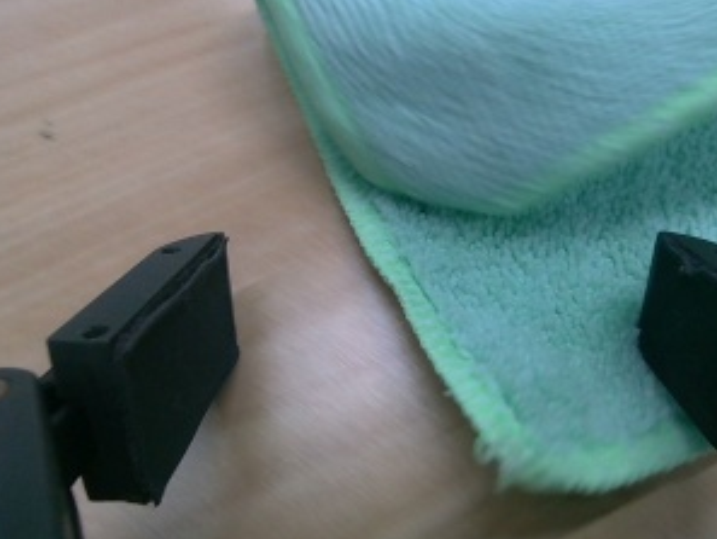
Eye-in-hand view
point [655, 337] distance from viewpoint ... 0.084 m
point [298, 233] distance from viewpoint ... 0.114 m
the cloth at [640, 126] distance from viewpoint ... 0.087 m
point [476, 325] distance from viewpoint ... 0.093 m
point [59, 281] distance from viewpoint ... 0.113 m
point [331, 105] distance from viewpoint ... 0.098 m
